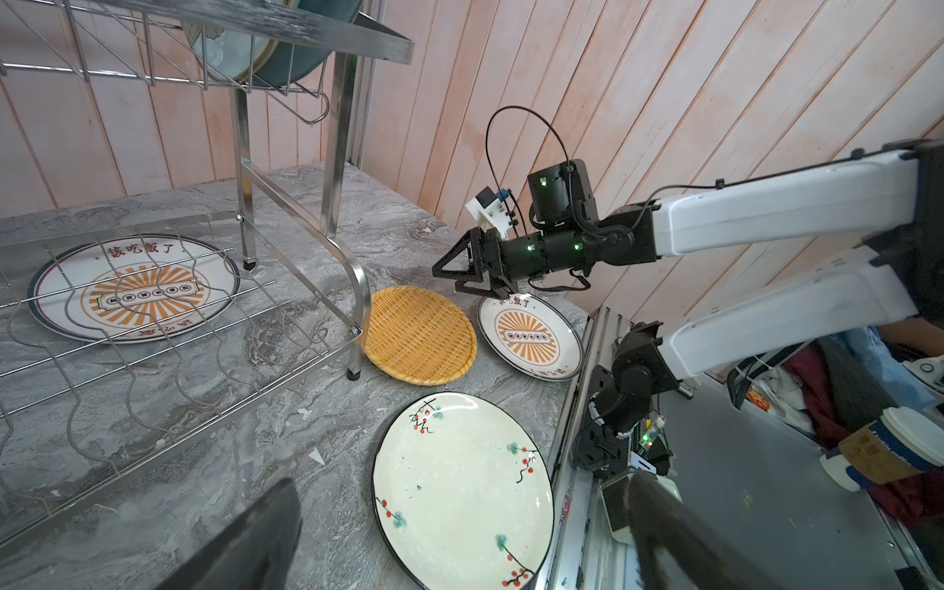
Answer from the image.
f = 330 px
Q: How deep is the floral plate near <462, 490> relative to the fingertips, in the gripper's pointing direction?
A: 17 cm ahead.
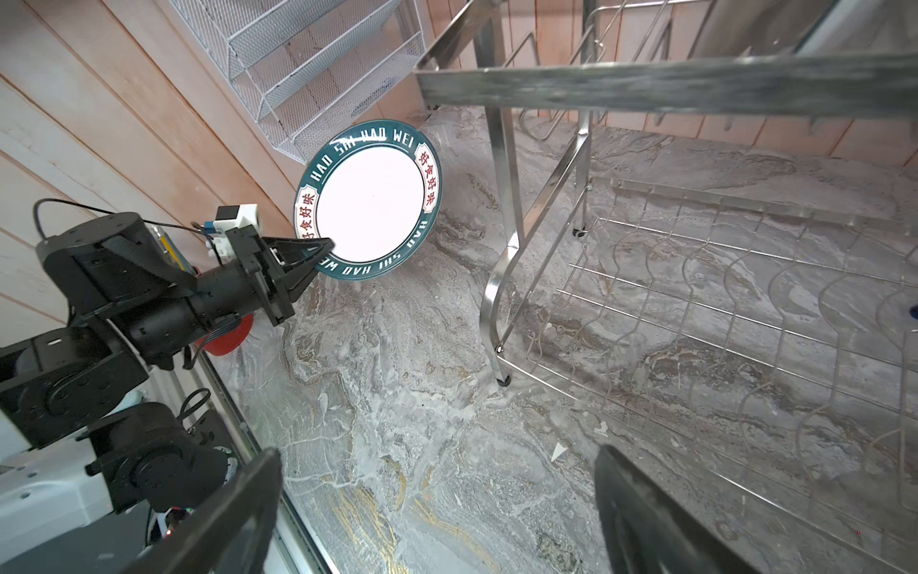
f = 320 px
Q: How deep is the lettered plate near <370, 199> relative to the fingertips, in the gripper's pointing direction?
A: 34 cm ahead.
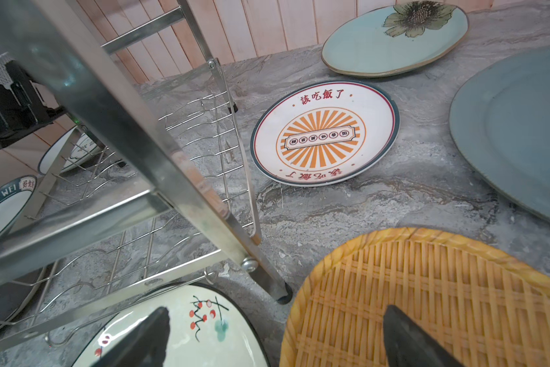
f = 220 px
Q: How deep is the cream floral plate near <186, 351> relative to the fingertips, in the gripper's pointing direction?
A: 5 cm ahead.
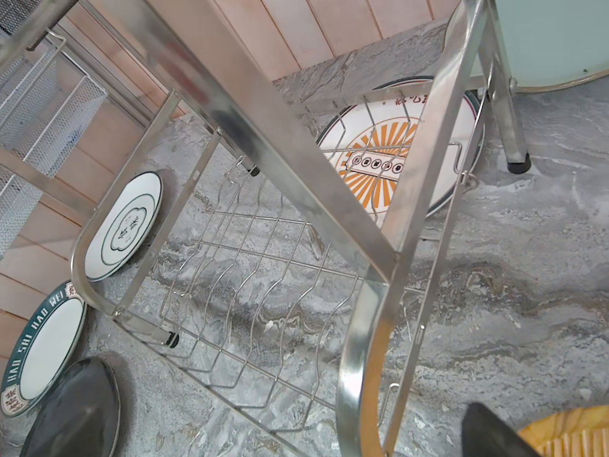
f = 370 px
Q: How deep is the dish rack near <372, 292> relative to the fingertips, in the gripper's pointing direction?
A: 5 cm ahead.
